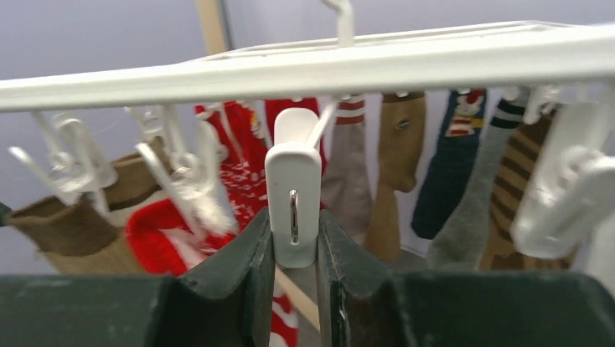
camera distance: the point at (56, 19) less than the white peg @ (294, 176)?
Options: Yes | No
No
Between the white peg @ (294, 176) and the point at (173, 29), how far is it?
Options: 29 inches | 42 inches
29 inches
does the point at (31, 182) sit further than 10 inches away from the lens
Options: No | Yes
Yes
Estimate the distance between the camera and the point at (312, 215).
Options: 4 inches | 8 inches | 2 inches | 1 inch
4 inches
